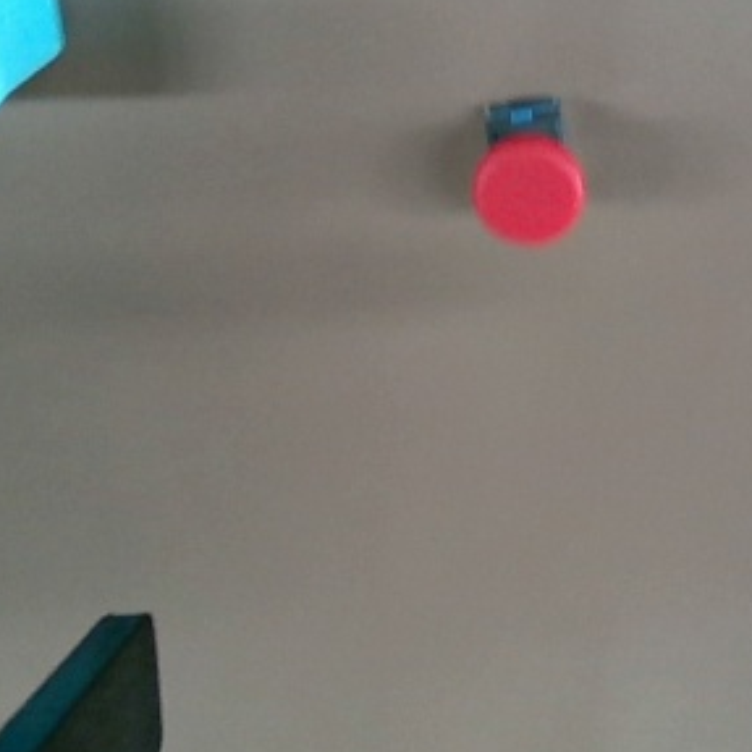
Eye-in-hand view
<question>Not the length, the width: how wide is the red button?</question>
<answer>3.8 centimetres.</answer>
